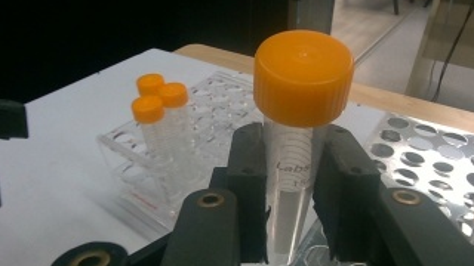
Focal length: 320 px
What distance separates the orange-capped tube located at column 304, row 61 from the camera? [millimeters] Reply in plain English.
In this image, the depth of the orange-capped tube located at column 304, row 61 is roughly 60 mm.
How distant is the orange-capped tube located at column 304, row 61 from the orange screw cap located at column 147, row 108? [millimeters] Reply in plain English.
The distance of the orange screw cap located at column 147, row 108 from the orange-capped tube located at column 304, row 61 is about 178 mm.
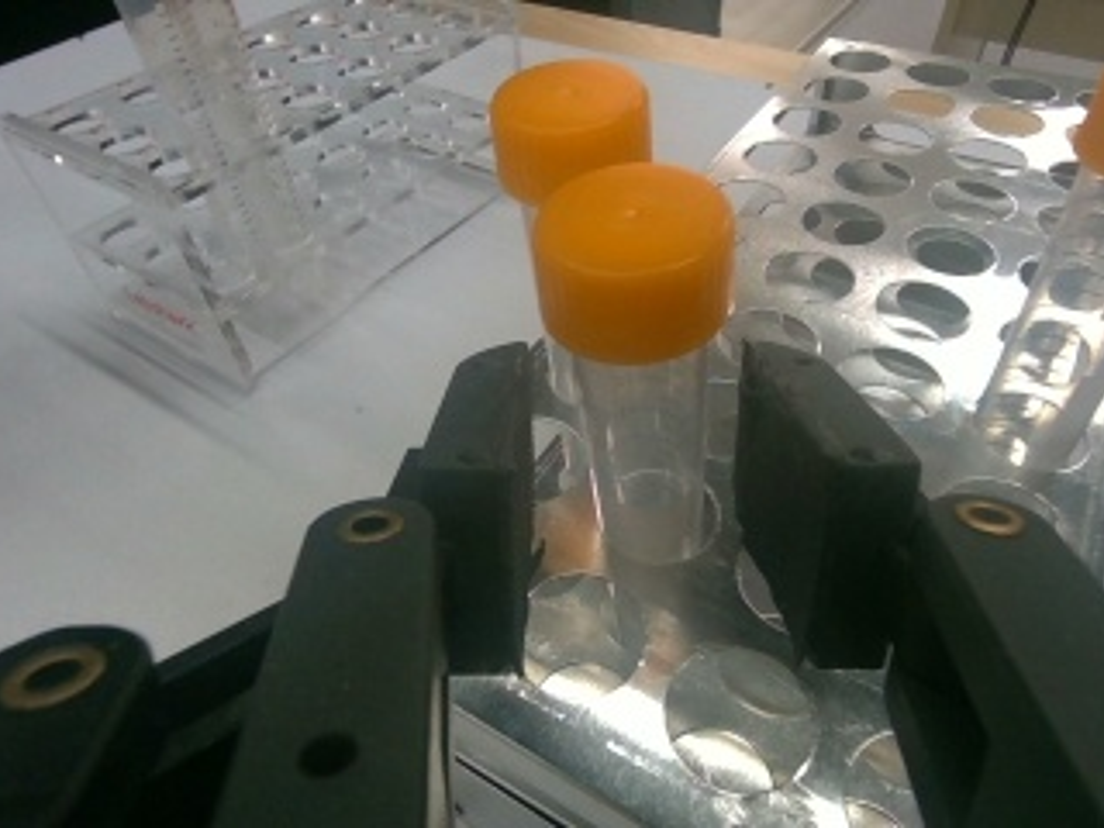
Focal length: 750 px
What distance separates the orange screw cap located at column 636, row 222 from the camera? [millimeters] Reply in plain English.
In this image, the depth of the orange screw cap located at column 636, row 222 is roughly 74 mm.
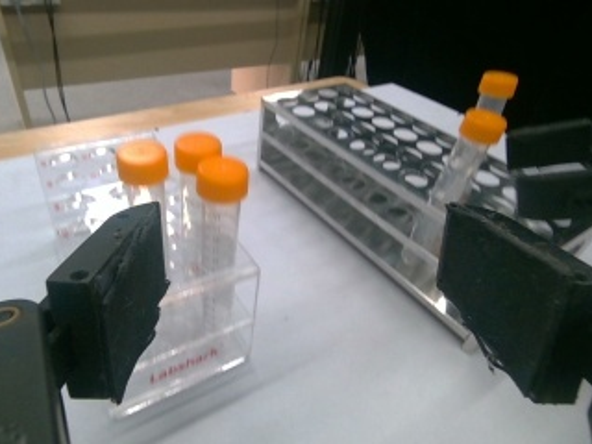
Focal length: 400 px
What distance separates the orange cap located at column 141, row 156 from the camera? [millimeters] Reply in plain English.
In this image, the depth of the orange cap located at column 141, row 156 is roughly 161 mm.
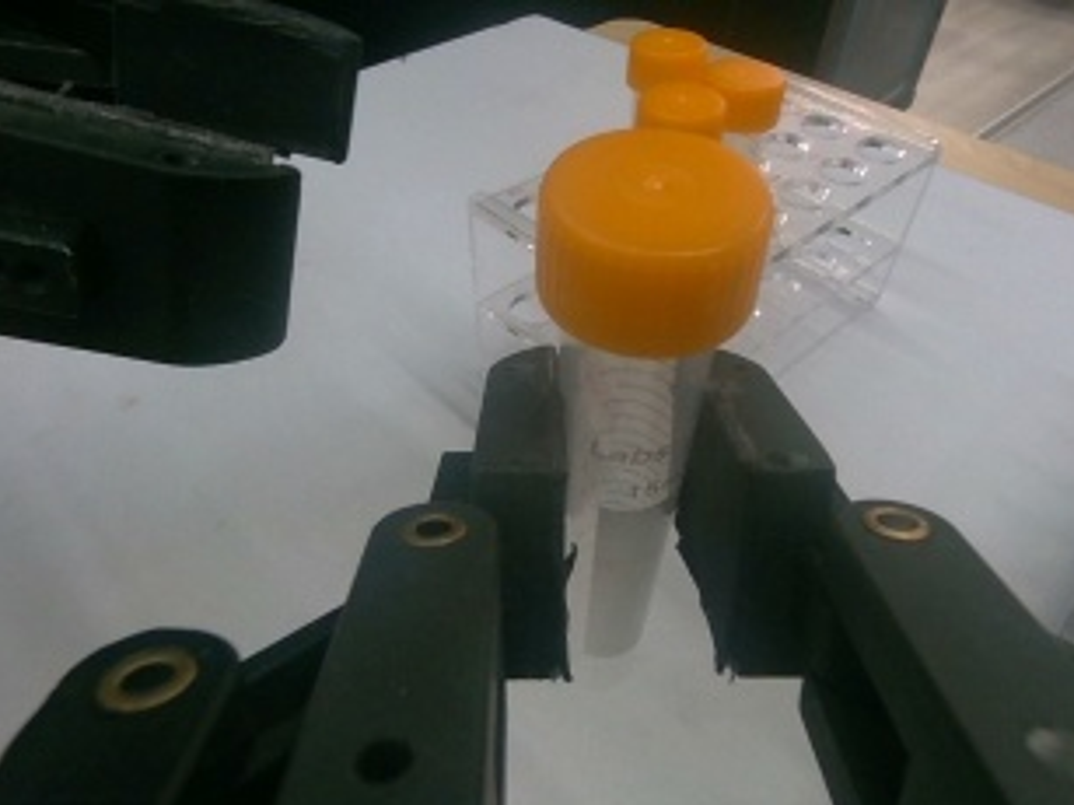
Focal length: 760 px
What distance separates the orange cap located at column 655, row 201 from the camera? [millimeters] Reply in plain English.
In this image, the depth of the orange cap located at column 655, row 201 is roughly 59 mm.
